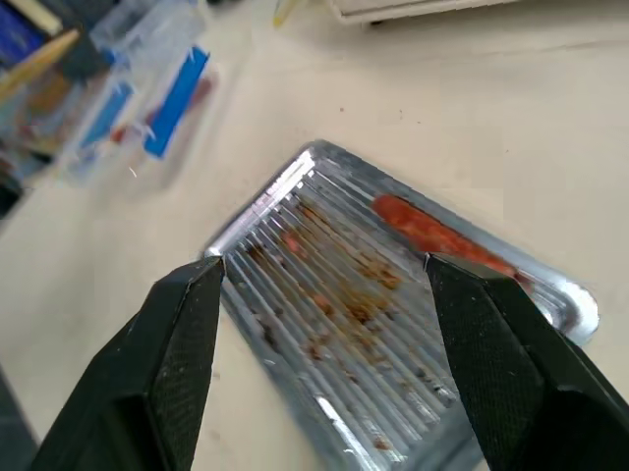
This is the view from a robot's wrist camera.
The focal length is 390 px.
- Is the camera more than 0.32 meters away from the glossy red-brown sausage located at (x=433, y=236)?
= no
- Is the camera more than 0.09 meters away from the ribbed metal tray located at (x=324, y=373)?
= yes
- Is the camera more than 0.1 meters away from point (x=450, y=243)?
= yes
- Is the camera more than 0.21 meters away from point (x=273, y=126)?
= yes
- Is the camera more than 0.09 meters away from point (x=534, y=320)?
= no
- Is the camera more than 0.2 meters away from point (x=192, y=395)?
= no
